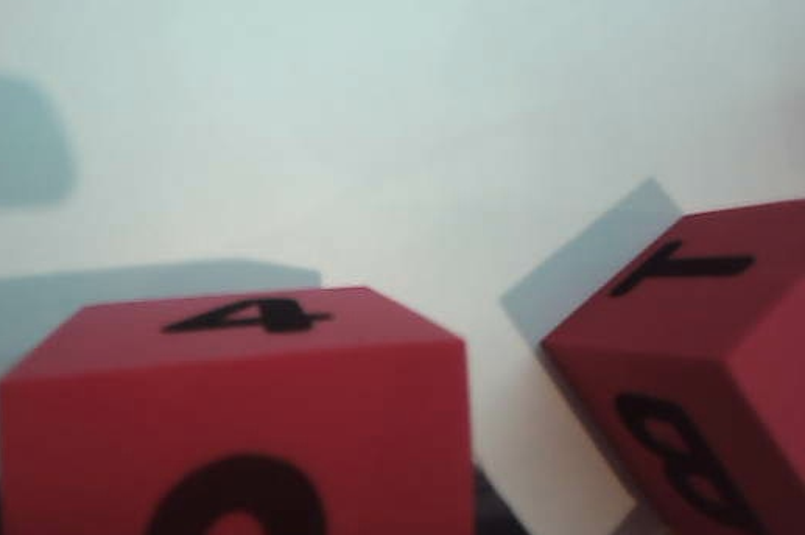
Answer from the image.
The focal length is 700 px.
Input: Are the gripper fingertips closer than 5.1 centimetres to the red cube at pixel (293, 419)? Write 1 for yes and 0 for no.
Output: 1
